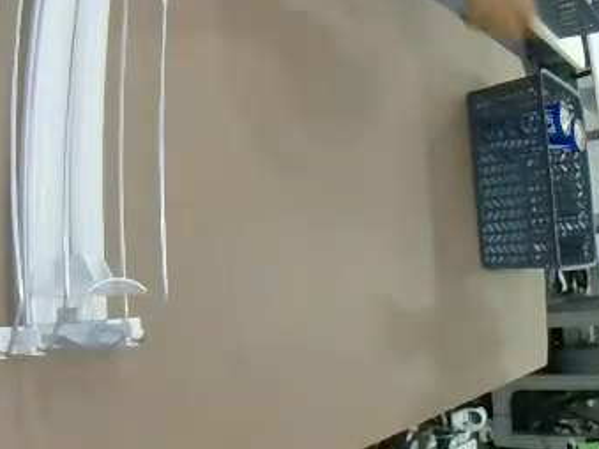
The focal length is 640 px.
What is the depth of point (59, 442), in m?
0.398
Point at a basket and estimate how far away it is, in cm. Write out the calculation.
Pixel: (530, 186)
Opposite edges: (523, 78), (540, 268)
Apparent size = sqrt((540 - 523)^2 + (268 - 78)^2) = 191 px
Real size: about 28.4 cm
Depth = focal length * real size / apparent size = 640 * 28.4 / 191 = 95.2 cm
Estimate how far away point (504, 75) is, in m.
1.090
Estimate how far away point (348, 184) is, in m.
0.692
